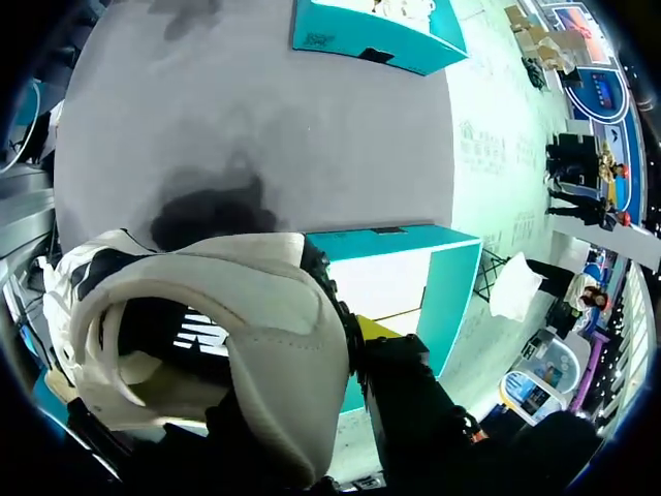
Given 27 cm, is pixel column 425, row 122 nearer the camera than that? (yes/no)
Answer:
no
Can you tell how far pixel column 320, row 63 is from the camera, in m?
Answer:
0.305 m
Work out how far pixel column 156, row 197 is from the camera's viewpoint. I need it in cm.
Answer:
27.6 cm
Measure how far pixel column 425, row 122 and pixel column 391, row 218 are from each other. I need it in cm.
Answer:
22.7 cm
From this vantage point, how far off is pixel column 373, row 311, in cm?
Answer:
46.4 cm
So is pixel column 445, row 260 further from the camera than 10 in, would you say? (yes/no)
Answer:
yes
